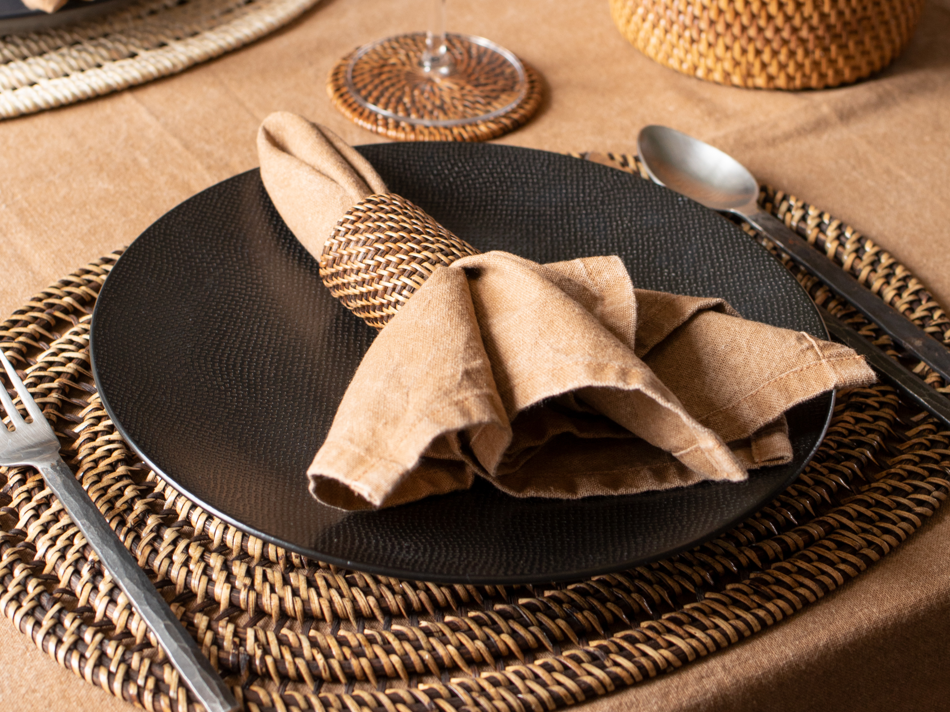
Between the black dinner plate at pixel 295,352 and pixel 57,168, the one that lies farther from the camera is pixel 57,168.
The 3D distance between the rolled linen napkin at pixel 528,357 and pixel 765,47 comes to 0.346 metres.
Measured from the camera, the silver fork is 0.767 metres away.
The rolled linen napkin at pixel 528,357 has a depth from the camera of 0.767 metres.
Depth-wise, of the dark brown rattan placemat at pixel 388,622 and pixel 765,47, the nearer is the dark brown rattan placemat at pixel 388,622.
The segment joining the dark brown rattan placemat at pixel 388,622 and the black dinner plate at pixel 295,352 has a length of 0.125 metres.
